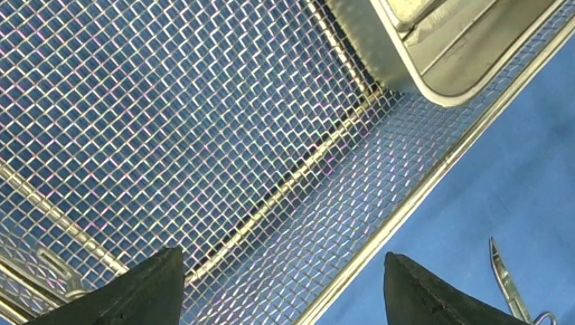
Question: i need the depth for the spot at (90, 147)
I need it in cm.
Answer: 20.8

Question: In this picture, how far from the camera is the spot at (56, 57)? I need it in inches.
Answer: 7.8

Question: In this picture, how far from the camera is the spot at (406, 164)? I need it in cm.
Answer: 23.6

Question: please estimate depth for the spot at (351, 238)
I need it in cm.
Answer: 21.6

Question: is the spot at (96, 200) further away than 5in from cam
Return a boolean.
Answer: true

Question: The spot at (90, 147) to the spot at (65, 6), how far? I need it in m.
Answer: 0.057

